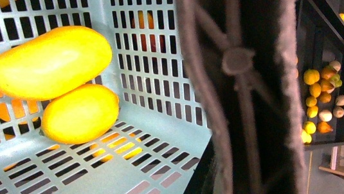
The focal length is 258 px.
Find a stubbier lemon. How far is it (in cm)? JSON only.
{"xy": [80, 113], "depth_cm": 27.3}
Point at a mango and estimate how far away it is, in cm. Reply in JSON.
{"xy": [55, 62], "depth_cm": 23.7}
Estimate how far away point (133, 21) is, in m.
0.30
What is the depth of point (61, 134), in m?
0.27
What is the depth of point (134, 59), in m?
0.32
